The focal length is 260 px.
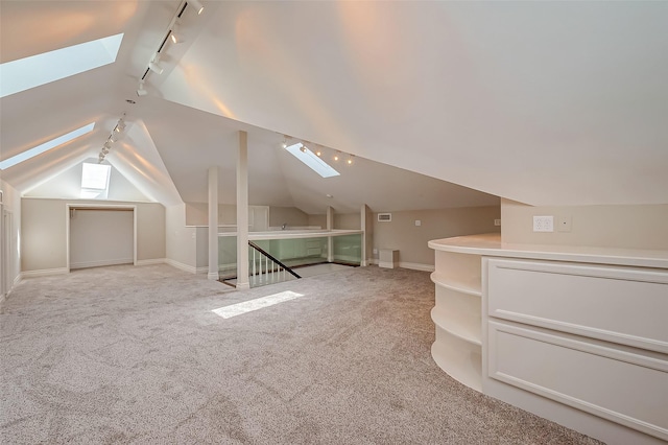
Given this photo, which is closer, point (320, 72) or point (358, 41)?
point (358, 41)

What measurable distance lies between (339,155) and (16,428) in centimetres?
496

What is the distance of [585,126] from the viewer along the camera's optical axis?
1388 millimetres

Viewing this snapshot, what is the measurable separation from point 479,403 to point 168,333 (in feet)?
10.2

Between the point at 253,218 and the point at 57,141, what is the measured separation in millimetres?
4881

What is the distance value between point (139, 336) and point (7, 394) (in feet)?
3.28

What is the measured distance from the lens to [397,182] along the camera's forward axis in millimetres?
5816

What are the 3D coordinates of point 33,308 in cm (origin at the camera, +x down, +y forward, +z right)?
(130, 389, -453)

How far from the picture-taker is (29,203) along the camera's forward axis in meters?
6.43

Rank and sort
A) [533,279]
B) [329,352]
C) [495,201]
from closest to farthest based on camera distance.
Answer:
[533,279] → [329,352] → [495,201]

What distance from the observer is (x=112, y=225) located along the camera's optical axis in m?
7.95

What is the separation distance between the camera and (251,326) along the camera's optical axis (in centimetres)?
312

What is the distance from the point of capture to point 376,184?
244 inches

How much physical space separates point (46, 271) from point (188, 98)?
7.06 m

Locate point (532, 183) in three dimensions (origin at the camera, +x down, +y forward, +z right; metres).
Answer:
(-0.29, 1.90, 1.47)

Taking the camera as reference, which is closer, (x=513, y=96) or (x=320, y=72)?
(x=513, y=96)

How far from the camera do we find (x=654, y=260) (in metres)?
1.32

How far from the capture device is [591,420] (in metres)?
1.50

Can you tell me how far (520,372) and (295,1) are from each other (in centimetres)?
268

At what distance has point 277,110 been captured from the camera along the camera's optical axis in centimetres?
250

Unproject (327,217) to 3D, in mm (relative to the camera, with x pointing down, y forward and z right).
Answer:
(-159, 8742, -230)

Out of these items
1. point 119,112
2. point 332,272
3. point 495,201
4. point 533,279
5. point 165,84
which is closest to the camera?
point 533,279
